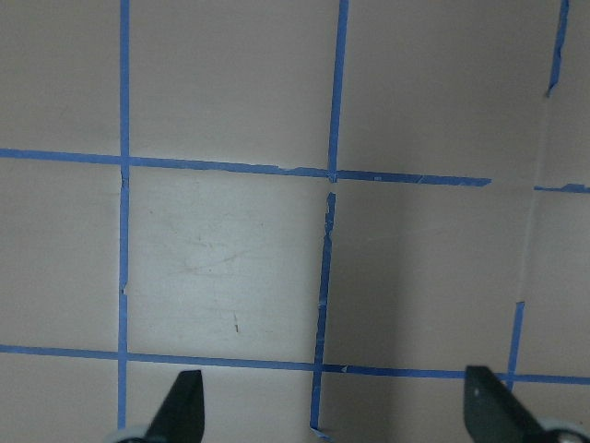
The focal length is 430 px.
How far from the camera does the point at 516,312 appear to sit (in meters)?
0.523

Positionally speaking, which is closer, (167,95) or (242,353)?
(167,95)

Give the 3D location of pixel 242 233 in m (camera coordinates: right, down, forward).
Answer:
(-0.065, 0.013, 0.506)

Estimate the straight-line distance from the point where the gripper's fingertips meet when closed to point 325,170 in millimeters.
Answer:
357

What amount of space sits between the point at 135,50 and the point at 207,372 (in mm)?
387

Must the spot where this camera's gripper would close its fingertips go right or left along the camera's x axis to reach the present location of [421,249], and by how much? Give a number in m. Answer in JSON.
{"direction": "right", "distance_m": 0.136}

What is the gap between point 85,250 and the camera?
0.507m

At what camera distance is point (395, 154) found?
0.494m

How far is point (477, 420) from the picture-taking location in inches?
5.28

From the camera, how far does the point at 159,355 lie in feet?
1.729

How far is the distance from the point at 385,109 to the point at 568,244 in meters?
0.273

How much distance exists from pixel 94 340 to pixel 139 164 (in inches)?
8.77

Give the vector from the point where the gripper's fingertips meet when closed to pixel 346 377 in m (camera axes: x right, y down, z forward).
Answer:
(0.048, 0.135, 0.373)

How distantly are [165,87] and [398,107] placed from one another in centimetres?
26.5

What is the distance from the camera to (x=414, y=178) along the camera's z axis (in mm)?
498

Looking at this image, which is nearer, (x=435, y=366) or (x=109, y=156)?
(x=109, y=156)

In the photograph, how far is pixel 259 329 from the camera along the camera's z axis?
1.716 feet

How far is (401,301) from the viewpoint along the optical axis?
51.9cm

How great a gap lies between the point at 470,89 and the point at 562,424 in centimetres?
43.7

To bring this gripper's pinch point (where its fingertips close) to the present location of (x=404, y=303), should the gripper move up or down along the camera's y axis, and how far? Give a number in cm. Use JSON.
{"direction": "down", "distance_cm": 3.9}

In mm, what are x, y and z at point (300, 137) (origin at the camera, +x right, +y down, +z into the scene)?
(4, -98, 490)

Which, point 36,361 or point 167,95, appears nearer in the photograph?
point 167,95

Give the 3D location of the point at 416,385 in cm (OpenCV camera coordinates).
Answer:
(14.9, 20.3, 53.5)

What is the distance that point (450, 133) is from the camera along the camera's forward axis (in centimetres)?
49.1

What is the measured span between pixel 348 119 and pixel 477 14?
0.182 m
